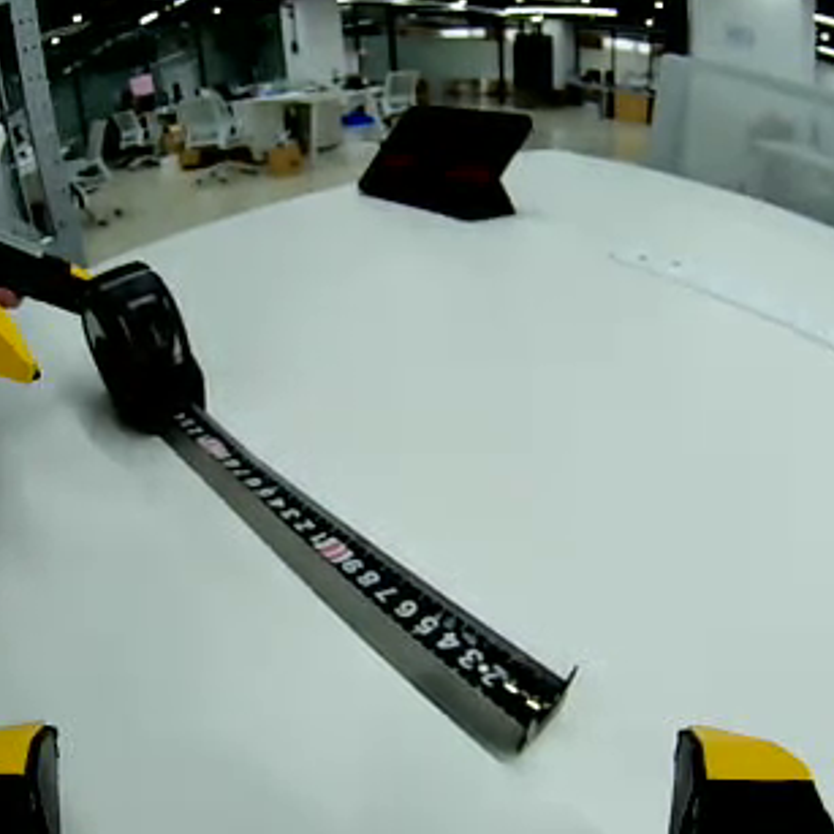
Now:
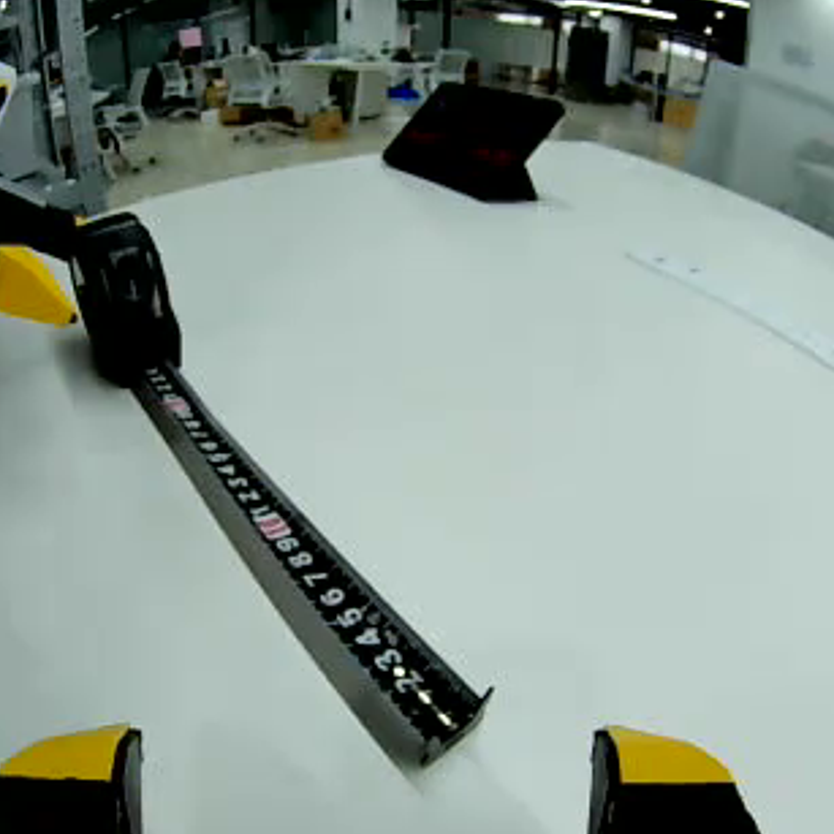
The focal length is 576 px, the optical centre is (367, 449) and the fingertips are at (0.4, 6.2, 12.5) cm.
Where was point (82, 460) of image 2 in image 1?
[119, 505]
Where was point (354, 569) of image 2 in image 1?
[423, 581]
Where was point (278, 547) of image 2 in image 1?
[344, 569]
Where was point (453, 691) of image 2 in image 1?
[537, 678]
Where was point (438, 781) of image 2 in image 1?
[535, 761]
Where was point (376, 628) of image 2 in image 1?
[454, 632]
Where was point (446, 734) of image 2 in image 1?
[540, 717]
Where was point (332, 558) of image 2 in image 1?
[399, 573]
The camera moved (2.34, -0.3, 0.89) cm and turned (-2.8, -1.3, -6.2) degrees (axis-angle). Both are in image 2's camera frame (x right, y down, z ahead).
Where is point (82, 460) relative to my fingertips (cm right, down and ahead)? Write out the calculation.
In image 1: (119, 505)
Lens distortion: too large to triangulate
Depth by eye: about 24.9 cm
Right of the camera: about -13.5 cm
Down from the camera: about 0.5 cm
From the fingertips = (right, down, depth) - fingertips = (-13.5, 0.5, 24.9) - (0.4, 6.2, 12.5) = (-13.9, -5.7, 12.4) cm
Between the fingers? no
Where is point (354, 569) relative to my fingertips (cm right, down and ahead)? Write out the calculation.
In image 1: (423, 581)
Lens distortion: small
Without the rotation = (423, 581) rotated by (2.8, 1.3, 6.2) degrees = (423, 558)
Shift in x = 423 - 354 = 69 px
Pixels from centre = 423 - 367 = 56 px
Depth = (focal length * move right - pixels from centre * move ahead) / shift = (576 * 2.34 - 56 * 0.89) / 69 = (1347.84 - 49.84) / 69 = 1298 / 69 = 18.8 cm
Right of the camera = (x - centre x) * depth / focal length = (354 - 367) * 18.8 / 576 = -0.4 cm
Down from the camera = (y - centre y) * depth / focal length = (569 - 449) * 18.8 / 576 = 3.9 cm
From the fingertips = (right, down, depth) - fingertips = (-0.4, 3.9, 18.8) - (0.4, 6.2, 12.5) = (-0.8, -2.3, 6.3) cm
Between the fingers? no
